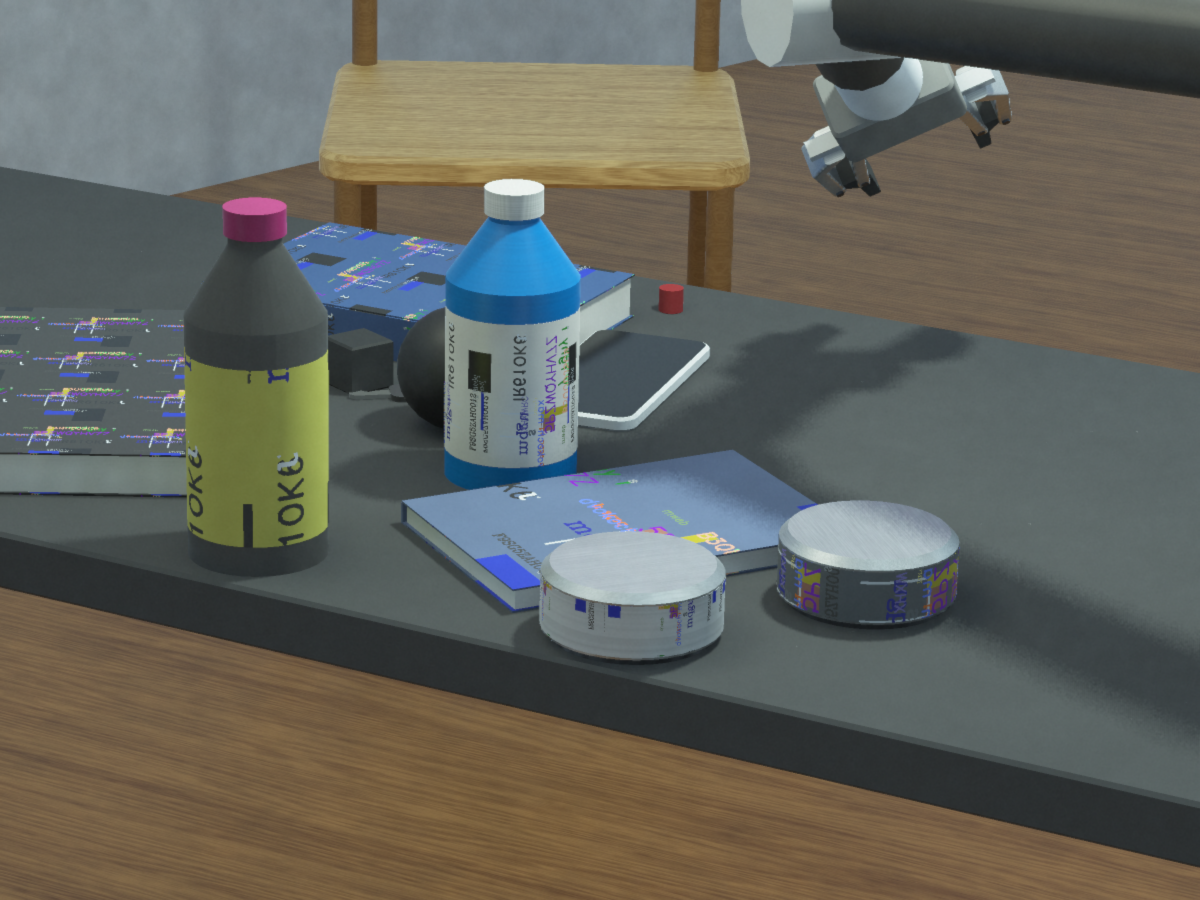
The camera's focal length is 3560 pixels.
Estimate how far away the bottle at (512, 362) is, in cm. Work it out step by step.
Actual span ≈ 15.4 cm
Edge pixels: (511, 483), (514, 179)
Apparent span = √((514 − 511)² + (483 − 179)²) = 304 px
Depth = focal length × actual span ÷ apparent span = 3560 × 15.4 ÷ 304 = 180.3 cm
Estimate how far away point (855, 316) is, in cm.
210.7
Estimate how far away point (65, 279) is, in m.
2.141
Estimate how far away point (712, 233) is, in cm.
363.2
